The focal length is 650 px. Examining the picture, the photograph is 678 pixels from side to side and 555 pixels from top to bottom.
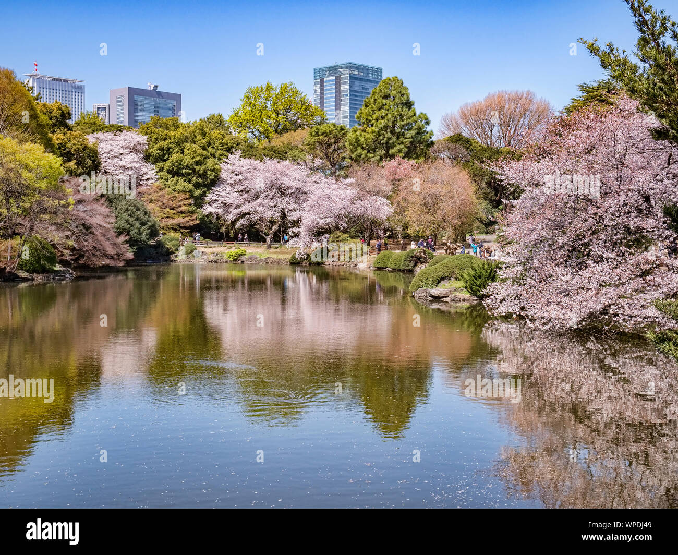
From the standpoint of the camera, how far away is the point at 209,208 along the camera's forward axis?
54.3m

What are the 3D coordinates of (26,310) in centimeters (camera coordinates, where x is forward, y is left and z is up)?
(2028, 977, -104)

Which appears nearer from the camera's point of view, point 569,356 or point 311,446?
point 311,446

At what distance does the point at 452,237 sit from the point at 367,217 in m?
6.44

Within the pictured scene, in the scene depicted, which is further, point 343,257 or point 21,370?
point 343,257

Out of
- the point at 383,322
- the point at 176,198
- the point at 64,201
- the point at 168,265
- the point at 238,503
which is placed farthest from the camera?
the point at 176,198

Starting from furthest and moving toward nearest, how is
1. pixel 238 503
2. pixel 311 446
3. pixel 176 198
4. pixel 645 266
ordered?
1. pixel 176 198
2. pixel 645 266
3. pixel 311 446
4. pixel 238 503

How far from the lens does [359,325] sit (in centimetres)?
1822

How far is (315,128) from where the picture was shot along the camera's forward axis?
55688mm

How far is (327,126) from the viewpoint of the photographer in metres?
55.6

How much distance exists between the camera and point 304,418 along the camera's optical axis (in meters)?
9.59

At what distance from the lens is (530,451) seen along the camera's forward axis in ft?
26.8

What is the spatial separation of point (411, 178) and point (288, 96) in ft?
124

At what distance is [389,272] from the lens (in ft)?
130

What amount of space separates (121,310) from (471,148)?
45.1 metres

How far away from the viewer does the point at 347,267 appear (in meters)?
44.1

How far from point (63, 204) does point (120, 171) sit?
66.2 feet

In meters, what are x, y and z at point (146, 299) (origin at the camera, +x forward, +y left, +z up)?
(24.05, 7.15, -0.80)

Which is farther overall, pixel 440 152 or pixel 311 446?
pixel 440 152

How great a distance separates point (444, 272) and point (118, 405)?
1737cm

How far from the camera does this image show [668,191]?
1480cm

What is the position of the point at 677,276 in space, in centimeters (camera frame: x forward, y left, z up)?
(1409, -736, 2)

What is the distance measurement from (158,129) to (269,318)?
146ft
